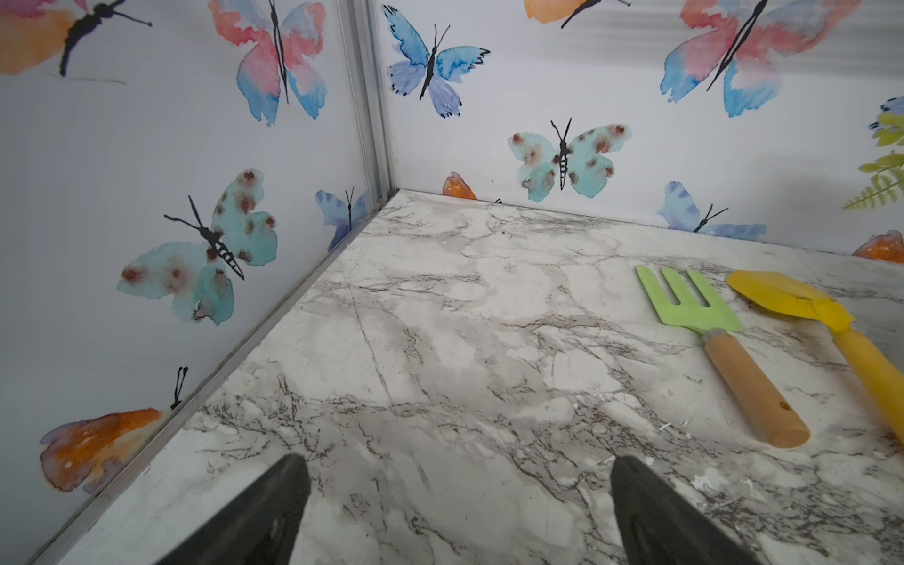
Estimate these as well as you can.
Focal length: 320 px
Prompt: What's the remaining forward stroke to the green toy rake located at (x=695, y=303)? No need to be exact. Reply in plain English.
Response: Projected onto the approach axis, the distance from the fingertips to the green toy rake located at (x=695, y=303) comes to 20 centimetres.

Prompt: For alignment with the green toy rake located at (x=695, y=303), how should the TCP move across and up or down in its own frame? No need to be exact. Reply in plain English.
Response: The sideways and vertical offset from the gripper's axis to the green toy rake located at (x=695, y=303) is 23 centimetres to the right and 6 centimetres down.

